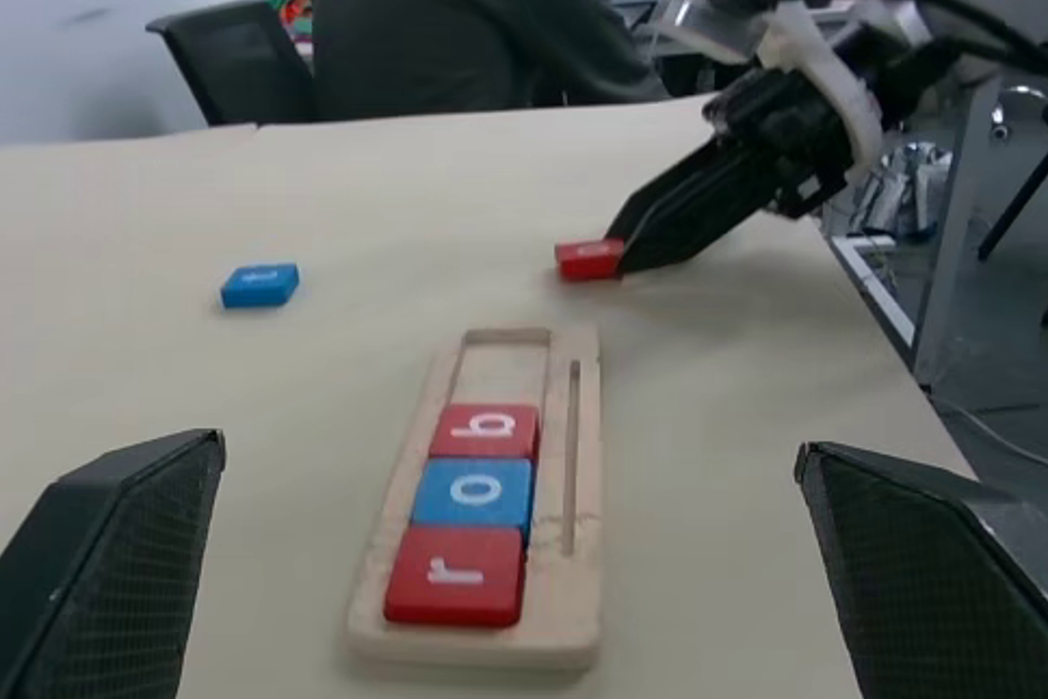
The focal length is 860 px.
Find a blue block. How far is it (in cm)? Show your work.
Pixel: (256, 286)
Edge pixels: (221, 288), (296, 284)
Apparent size = √((296 - 221)² + (288 - 284)²) = 75 px
Actual size ≈ 3.7 cm
Depth = focal length × actual size / apparent size = 860 × 3.7 / 75 = 42.4 cm
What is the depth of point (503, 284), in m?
0.413
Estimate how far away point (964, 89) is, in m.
0.359
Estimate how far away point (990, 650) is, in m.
0.067
